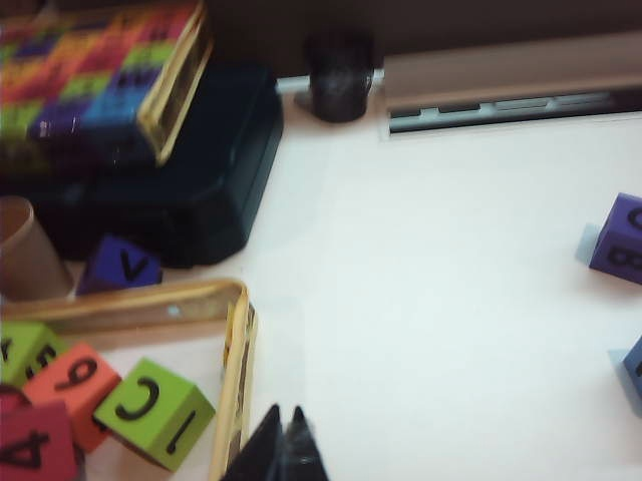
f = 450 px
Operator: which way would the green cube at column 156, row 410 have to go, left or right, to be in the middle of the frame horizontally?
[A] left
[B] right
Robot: [B]
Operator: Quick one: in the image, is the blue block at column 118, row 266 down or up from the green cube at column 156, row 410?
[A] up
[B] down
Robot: [A]
